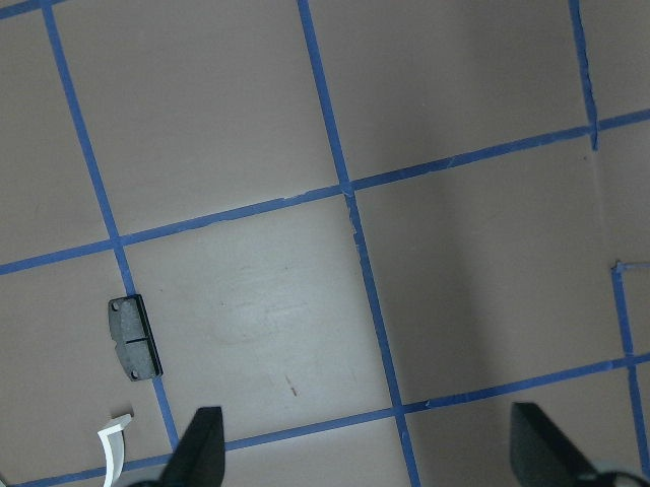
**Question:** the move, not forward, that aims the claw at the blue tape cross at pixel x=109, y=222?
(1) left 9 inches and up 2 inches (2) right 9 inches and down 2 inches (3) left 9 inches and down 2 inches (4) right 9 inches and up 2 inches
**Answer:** (1)

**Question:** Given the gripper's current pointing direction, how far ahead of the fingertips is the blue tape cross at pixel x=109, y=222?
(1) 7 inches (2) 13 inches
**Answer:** (2)

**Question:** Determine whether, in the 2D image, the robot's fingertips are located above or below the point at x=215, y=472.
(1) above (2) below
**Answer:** (1)

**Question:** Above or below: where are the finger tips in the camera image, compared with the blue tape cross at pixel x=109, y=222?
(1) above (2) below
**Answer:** (2)

